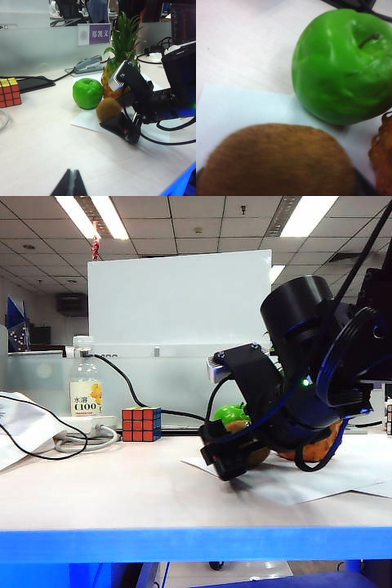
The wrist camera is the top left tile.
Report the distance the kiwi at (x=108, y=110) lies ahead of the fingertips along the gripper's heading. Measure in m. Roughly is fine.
Close to 0.28 m.
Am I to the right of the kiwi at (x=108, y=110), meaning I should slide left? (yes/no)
No
